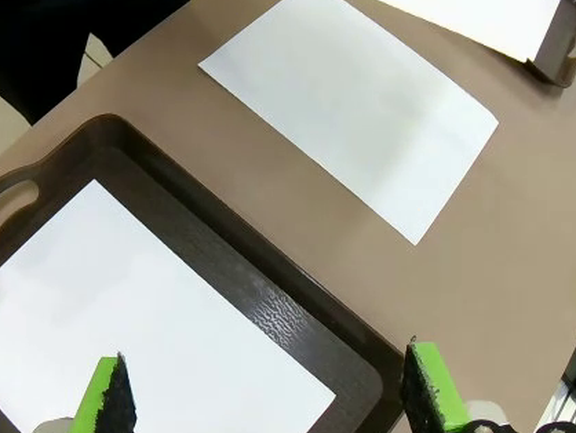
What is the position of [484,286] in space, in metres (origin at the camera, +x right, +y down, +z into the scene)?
(0.207, 0.073, 0.494)

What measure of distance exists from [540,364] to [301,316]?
0.275m

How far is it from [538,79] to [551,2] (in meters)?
0.198

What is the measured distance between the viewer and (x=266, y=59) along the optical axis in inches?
21.10

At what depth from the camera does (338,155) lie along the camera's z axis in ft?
1.675

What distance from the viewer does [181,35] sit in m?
0.527

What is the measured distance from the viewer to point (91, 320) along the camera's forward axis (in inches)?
15.80

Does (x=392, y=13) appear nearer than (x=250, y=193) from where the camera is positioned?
No

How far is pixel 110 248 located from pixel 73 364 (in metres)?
0.109

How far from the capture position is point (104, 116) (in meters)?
0.443

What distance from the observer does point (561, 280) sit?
51.7 cm

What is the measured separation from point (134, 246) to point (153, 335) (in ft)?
0.272

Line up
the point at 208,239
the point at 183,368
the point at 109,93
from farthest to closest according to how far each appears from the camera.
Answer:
1. the point at 109,93
2. the point at 208,239
3. the point at 183,368

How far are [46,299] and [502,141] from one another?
0.528 metres

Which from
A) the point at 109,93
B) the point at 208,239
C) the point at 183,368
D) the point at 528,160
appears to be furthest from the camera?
the point at 528,160

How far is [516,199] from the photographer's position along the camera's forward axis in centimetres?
53.9

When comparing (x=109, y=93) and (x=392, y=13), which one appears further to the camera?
(x=392, y=13)

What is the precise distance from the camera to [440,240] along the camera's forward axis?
0.501 m

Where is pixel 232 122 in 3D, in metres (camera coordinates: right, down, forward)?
(-0.056, -0.096, 0.500)

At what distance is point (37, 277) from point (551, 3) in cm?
82.0

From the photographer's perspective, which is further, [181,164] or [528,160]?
[528,160]

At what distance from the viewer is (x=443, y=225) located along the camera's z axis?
507 millimetres

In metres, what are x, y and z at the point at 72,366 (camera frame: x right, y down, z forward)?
(-0.182, 0.130, 0.385)
